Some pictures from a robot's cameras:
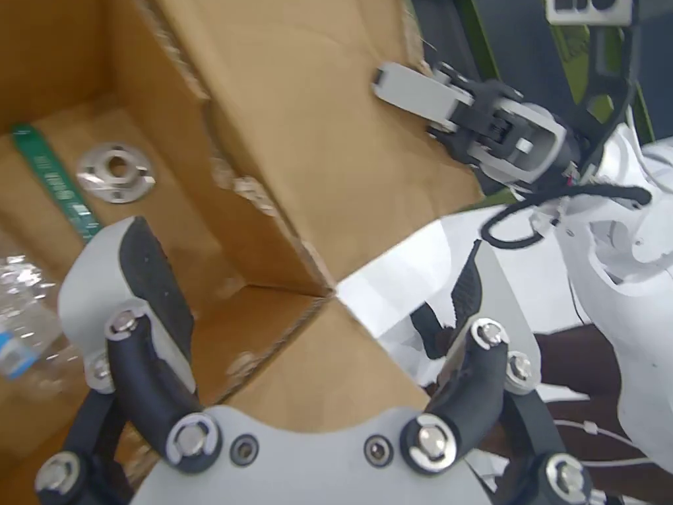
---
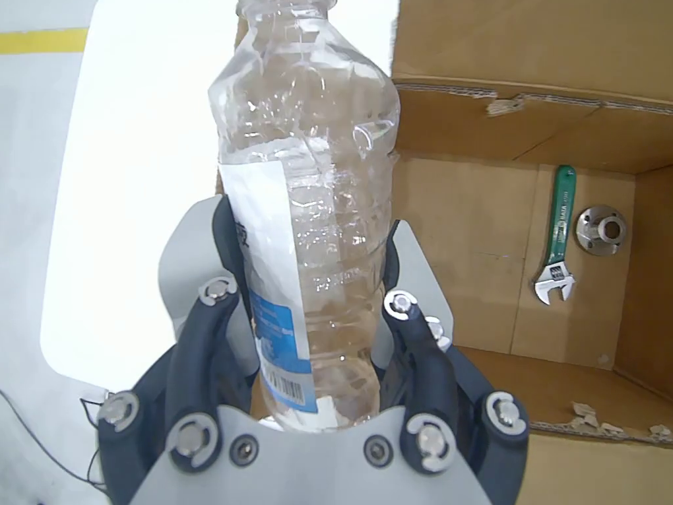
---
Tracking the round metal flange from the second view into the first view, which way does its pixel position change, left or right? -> Left.
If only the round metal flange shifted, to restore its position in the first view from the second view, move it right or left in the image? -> Left.
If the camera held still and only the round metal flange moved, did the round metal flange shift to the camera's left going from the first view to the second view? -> No.
